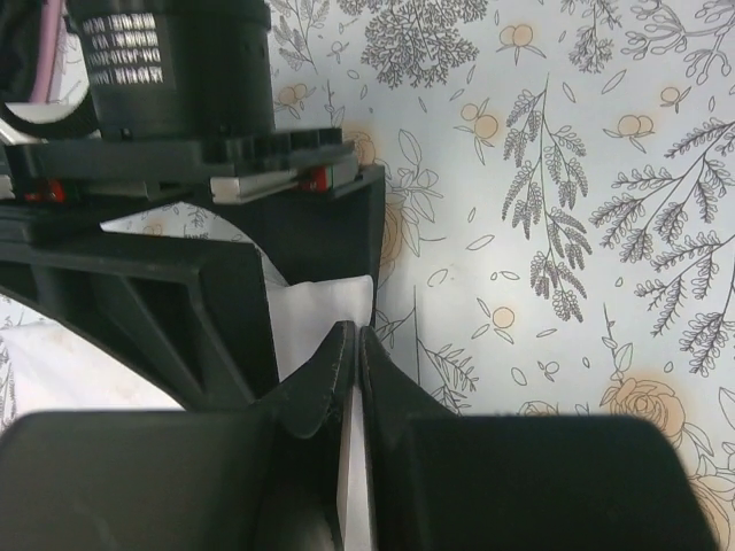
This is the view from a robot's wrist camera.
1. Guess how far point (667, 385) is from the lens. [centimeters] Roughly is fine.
17 centimeters
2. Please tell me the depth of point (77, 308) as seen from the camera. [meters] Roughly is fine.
0.13 meters
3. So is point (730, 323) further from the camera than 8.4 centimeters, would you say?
yes
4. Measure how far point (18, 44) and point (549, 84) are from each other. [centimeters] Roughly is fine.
32 centimeters
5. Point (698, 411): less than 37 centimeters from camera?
yes
